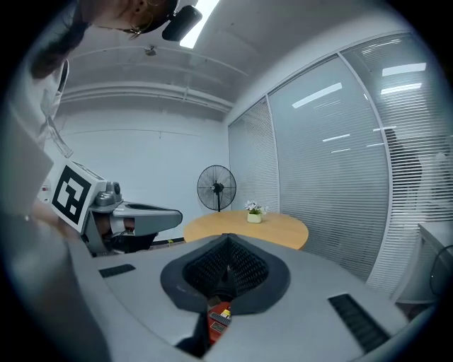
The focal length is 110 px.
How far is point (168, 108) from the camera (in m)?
1.749
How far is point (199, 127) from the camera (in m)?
2.061
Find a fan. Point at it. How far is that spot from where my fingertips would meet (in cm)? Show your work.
Where the fingertips would meet: at (222, 231), depth ≈ 10.7 cm
Fan: at (216, 187), depth ≈ 181.8 cm
Ahead = object depth − fingertip depth = 181.8 − 10.7 = 171.1 cm
Right of the fingertips ≈ -21.2 cm
Down from the fingertips ≈ 4.7 cm
Straight-line distance = √(ahead² + right² + down²) = √(171.1² + (-21.2)² + 4.7²) = 172.5 cm
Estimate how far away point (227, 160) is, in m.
2.188
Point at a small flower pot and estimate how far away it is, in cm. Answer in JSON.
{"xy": [253, 219], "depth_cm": 86.4}
